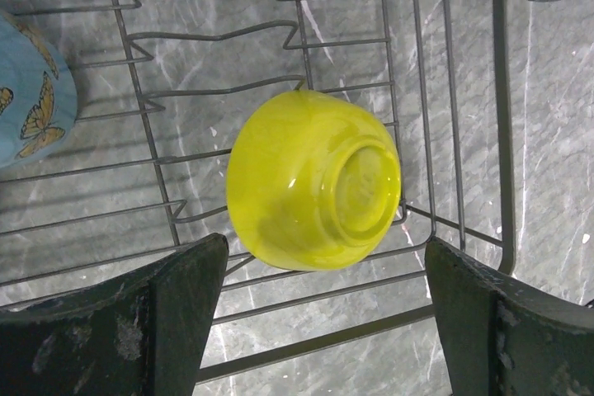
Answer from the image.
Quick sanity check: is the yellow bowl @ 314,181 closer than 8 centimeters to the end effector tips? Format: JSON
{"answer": true}
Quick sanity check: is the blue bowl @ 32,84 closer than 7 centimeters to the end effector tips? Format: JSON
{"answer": false}
